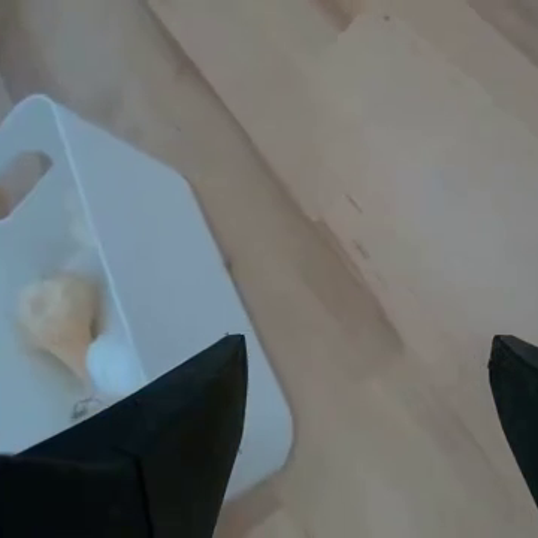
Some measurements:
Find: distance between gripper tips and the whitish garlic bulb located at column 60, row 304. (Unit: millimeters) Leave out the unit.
215
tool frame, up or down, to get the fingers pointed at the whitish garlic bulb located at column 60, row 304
down
